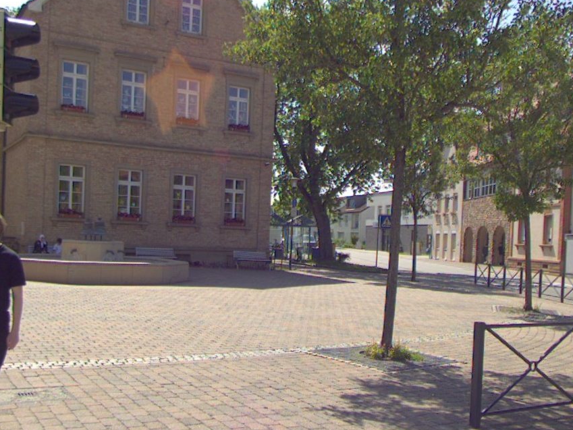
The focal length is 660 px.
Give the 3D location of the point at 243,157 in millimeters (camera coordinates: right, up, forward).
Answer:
(-2047, 2546, 30958)

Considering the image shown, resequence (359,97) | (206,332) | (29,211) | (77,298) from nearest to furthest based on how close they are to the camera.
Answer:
(359,97), (206,332), (77,298), (29,211)

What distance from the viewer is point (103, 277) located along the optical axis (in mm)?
18482

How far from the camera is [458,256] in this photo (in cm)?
5776

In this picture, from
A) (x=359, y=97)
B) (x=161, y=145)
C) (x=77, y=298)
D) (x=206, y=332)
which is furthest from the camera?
(x=161, y=145)

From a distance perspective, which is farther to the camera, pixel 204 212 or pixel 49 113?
pixel 204 212

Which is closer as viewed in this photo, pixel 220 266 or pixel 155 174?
pixel 220 266

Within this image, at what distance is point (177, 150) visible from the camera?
2929 cm

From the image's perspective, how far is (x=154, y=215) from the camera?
28749mm

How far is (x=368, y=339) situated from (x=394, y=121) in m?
3.00

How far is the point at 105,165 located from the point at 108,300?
49.7 feet

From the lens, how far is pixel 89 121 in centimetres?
2728

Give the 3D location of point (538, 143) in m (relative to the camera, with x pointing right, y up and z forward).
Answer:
(6.25, 1.70, 17.21)

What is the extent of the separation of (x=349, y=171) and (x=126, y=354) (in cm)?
3097

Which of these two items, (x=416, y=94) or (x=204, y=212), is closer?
(x=416, y=94)

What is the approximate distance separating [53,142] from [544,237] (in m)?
29.7

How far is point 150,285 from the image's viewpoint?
1667 centimetres

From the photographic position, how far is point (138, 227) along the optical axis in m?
28.3

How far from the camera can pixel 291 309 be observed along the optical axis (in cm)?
1396

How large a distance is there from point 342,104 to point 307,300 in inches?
281

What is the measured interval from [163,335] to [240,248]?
2094 cm

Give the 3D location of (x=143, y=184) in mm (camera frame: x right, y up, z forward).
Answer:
(-6224, 1247, 28455)

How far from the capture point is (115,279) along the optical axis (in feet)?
61.3
